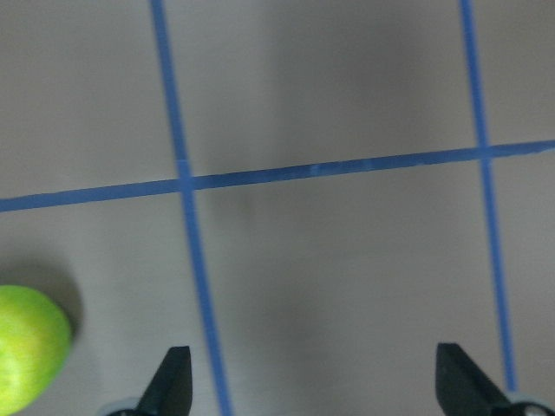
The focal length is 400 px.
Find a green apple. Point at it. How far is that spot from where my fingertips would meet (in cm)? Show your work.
Where the fingertips would meet: at (311, 353), depth ≈ 16.0 cm
Green apple: at (35, 329), depth ≈ 26.9 cm
Ahead = object depth − fingertip depth = 26.9 − 16.0 = 10.9 cm
Right of the fingertips ≈ -17.6 cm
Down from the fingertips ≈ 2.3 cm
Straight-line distance = √(ahead² + right² + down²) = √(10.9² + (-17.6)² + 2.3²) = 20.8 cm
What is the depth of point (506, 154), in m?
0.33
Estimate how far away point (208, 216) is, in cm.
30.5
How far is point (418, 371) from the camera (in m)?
0.33
